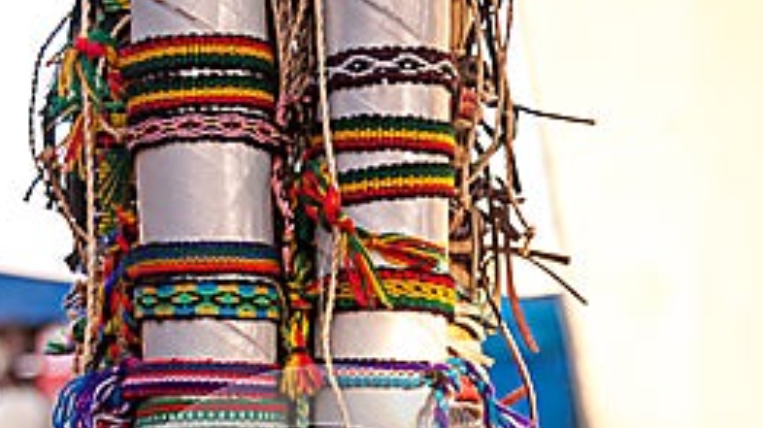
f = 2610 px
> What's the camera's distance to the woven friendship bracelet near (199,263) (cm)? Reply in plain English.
Somewhere near 97.7 centimeters.
